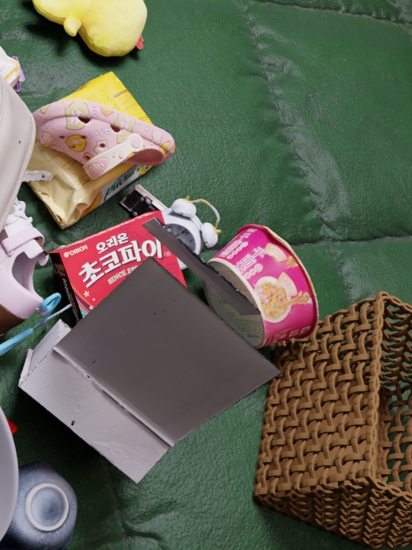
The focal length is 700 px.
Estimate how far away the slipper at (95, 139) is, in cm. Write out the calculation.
Edge pixels: (33, 112), (159, 164)
True span parallel to the image plane ~ 17.4 cm
Span in pixels = sqrt((159 - 33)**2 + (164 - 112)**2) = 136 px
Distance from the camera = focal length * true span / span in pixels = 700 * 17.4 / 136 = 89.6 cm
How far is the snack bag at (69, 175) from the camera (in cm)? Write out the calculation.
Edge pixels: (29, 187), (142, 107)
True span parallel to the image plane ~ 19.4 cm
Span in pixels = sqrt((142 - 29)**2 + (187 - 107)**2) = 138 px
Distance from the camera = focal length * true span / span in pixels = 700 * 19.4 / 138 = 98.4 cm
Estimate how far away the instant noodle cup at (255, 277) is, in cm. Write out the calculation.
Edge pixels: (222, 247), (309, 334)
True span parallel to the image plane ~ 17.0 cm
Span in pixels = sqrt((309 - 222)**2 + (334 - 247)**2) = 123 px
Distance from the camera = focal length * true span / span in pixels = 700 * 17.0 / 123 = 96.7 cm
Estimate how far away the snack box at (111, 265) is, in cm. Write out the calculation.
Edge pixels: (65, 294), (176, 256)
True span parallel to the image plane ~ 15.1 cm
Span in pixels = sqrt((176 - 65)**2 + (294 - 256)**2) = 117 px
Distance from the camera = focal length * true span / span in pixels = 700 * 15.1 / 117 = 90.3 cm
